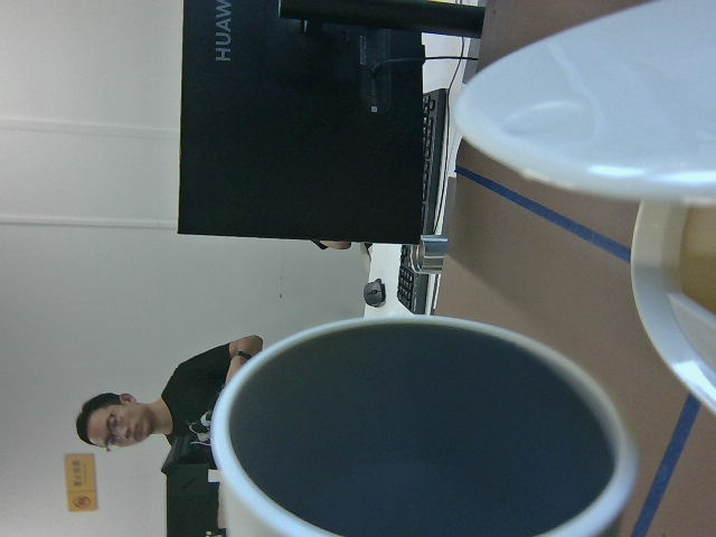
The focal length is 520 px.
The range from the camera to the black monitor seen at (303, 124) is 66 centimeters.
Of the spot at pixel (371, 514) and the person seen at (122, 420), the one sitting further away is the person seen at (122, 420).
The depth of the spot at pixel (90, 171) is 233 centimeters.
